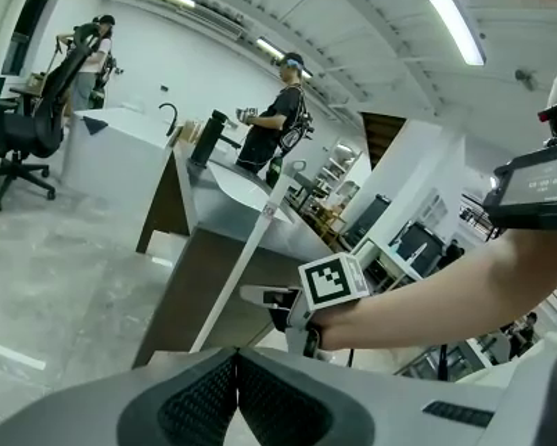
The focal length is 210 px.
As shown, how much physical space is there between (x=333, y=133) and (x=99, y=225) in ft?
18.421

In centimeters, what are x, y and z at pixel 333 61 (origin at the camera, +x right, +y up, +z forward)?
(107.4, 286.0, 334.7)

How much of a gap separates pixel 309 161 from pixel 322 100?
1539 mm

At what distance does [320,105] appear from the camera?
16.187ft

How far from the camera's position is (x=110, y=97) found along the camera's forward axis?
126.30 inches

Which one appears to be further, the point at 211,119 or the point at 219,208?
the point at 211,119

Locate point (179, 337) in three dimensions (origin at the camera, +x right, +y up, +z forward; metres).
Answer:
(-0.294, -0.353, 0.536)

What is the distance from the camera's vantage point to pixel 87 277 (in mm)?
722

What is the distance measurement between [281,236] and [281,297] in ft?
0.685

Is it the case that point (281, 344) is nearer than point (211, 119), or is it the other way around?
point (211, 119)

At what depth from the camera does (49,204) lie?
0.858m

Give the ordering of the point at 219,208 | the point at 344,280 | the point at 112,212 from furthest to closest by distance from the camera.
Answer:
the point at 112,212
the point at 219,208
the point at 344,280

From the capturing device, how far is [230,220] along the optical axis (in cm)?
40.1

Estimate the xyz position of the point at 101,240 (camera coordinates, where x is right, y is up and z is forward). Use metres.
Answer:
(-1.029, -0.082, 0.957)

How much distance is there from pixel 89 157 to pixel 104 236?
0.628 meters

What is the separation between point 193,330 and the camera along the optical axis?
0.541 meters

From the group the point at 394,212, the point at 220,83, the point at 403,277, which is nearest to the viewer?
the point at 403,277

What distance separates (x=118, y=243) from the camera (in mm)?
1032

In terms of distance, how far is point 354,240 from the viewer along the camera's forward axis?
314.4 cm

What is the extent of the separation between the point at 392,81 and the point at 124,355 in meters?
4.339

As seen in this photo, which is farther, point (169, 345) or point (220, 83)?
point (220, 83)

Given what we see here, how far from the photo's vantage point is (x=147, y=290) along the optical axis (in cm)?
91.2

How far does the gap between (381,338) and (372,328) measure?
0.058 ft
